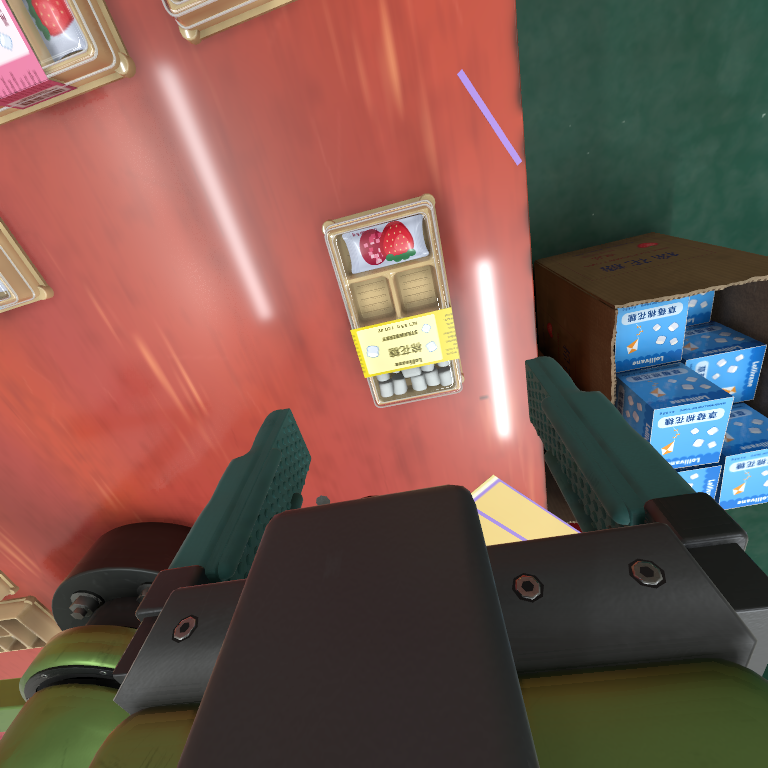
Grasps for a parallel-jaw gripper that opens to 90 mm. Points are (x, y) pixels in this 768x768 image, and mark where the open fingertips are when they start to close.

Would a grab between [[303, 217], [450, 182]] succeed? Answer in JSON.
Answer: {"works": false, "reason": "slips"}

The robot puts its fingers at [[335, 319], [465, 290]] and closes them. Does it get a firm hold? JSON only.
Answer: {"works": true}

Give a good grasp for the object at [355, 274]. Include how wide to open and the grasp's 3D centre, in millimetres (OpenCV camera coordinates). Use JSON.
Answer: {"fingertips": [[335, 323], [466, 293]], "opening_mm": 81, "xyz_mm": [10, -45, 228]}

